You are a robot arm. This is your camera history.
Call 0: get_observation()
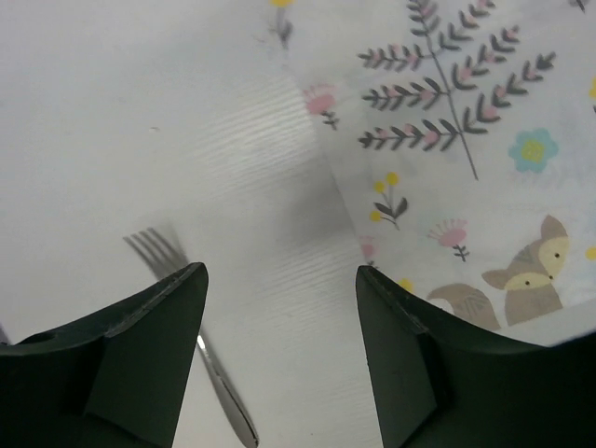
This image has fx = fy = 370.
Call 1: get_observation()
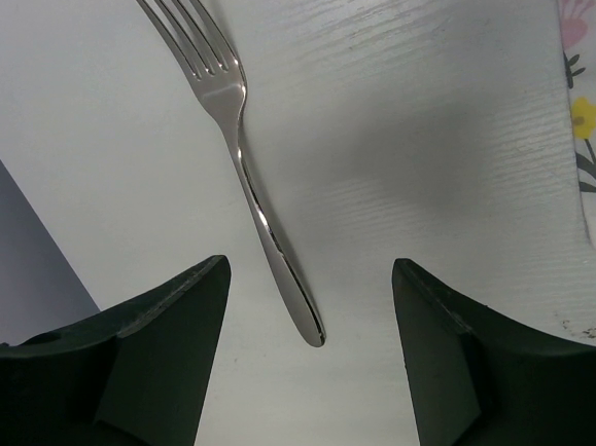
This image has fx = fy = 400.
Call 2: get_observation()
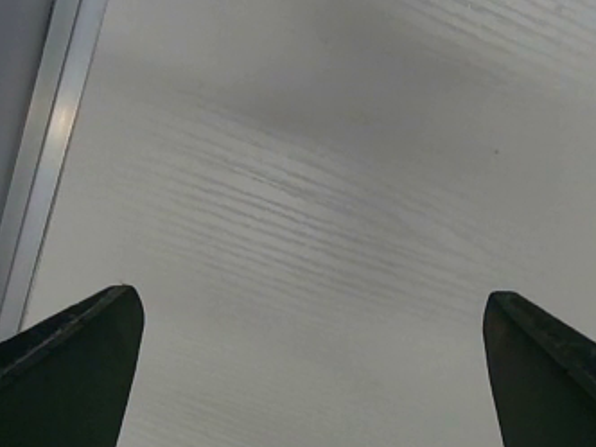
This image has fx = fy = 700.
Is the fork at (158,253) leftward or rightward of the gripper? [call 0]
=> left
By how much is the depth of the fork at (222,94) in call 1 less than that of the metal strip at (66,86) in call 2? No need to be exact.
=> 3 inches
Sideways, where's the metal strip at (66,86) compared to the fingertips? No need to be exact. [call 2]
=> 4 inches left
